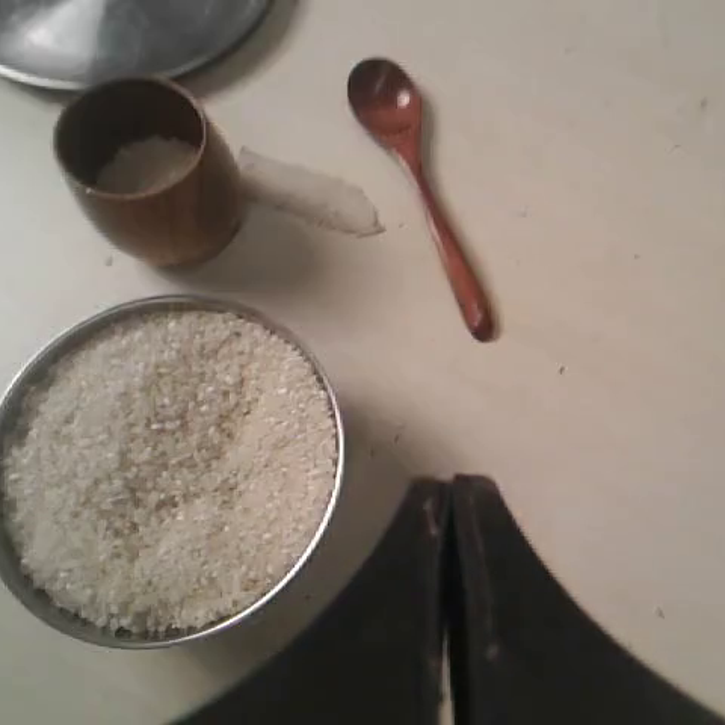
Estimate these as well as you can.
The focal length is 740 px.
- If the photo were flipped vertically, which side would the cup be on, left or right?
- Left.
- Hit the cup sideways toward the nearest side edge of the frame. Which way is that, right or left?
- Left.
